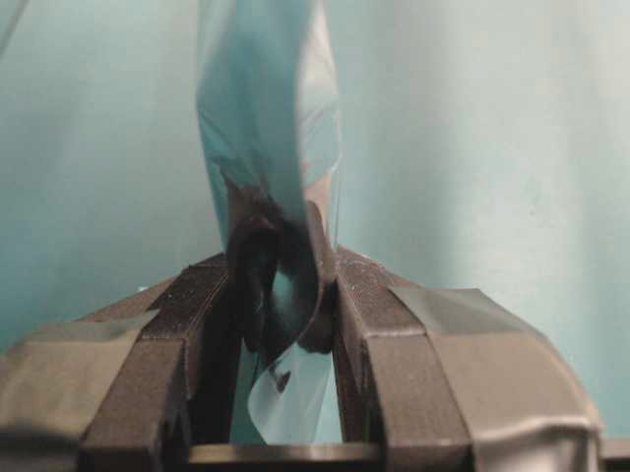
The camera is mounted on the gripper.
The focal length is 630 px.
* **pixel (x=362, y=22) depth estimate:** 238 millimeters
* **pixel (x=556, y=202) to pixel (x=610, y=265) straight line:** 26 millimeters
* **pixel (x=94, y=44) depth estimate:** 221 millimeters
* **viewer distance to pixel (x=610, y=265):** 193 millimeters
